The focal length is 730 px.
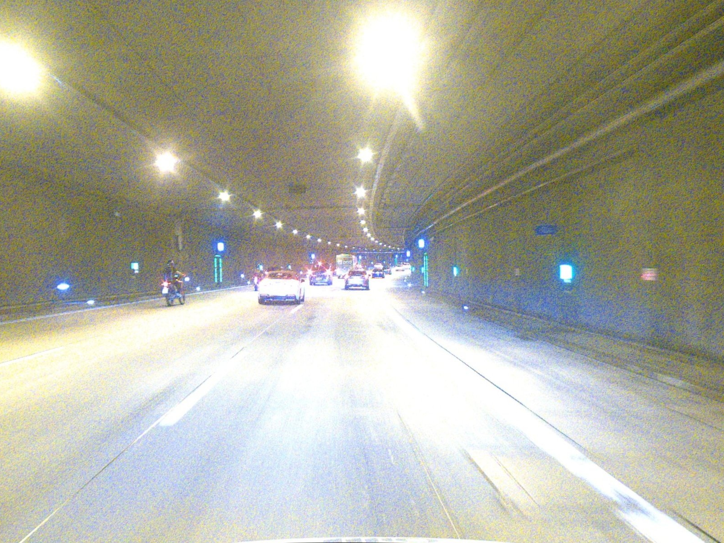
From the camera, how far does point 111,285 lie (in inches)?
1287

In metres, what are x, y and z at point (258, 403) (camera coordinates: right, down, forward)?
(-1.17, 1.42, 8.25)

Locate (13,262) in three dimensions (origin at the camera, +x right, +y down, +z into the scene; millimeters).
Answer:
(-11223, -289, 23256)

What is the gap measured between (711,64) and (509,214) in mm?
13817

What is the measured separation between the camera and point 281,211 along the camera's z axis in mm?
46461

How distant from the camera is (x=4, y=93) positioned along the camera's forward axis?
14.9 m

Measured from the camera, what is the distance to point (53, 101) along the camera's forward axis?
15.6 meters

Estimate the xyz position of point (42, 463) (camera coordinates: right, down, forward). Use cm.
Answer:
(-247, 141, 558)

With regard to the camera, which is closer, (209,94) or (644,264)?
(644,264)

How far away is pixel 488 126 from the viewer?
20.1 meters

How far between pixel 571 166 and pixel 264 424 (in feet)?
41.4

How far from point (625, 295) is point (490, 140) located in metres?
8.46

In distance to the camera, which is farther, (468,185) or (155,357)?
(468,185)

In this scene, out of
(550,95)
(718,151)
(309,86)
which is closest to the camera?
(718,151)

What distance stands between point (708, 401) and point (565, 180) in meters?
9.84

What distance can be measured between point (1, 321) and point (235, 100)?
929 centimetres

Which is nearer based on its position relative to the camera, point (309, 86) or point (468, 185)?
point (309, 86)

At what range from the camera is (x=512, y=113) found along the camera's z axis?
61.0 ft

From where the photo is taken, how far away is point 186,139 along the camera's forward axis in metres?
20.5

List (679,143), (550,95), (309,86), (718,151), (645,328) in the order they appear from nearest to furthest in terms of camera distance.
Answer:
(718,151) < (679,143) < (645,328) < (309,86) < (550,95)

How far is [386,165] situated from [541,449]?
21624 millimetres

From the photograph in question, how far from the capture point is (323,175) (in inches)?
1171

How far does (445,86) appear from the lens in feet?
47.4
